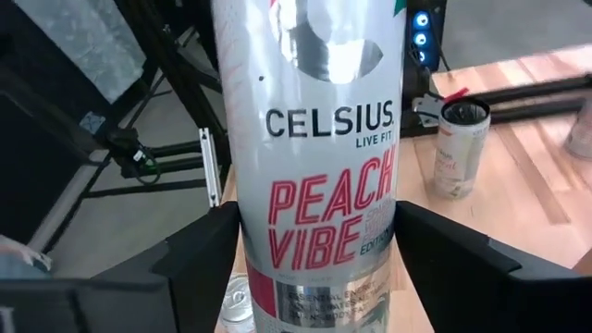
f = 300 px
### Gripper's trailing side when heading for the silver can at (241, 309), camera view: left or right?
right

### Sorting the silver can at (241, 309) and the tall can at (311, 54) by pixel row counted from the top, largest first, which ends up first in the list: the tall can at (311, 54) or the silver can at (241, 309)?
the silver can

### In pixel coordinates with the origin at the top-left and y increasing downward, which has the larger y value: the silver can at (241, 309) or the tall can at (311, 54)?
the silver can

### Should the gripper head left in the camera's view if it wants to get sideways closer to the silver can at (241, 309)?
yes

